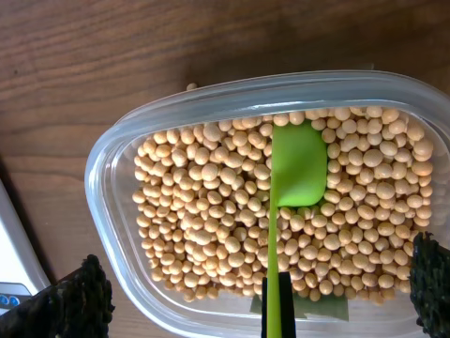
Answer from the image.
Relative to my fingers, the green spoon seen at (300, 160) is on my right.
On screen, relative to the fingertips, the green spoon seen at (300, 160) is higher.
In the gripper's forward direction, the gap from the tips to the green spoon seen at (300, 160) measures 4.9 cm.
